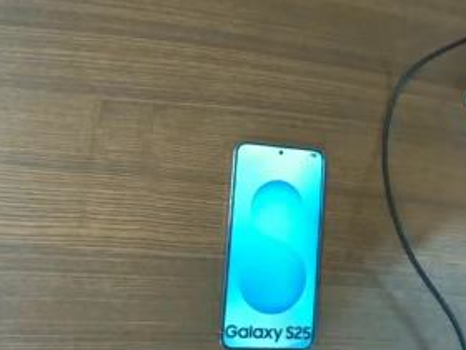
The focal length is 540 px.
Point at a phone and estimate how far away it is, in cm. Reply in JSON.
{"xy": [278, 174], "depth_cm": 39.9}
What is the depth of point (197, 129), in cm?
39.5
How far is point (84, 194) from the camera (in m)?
0.37
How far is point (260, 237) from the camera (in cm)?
38.9
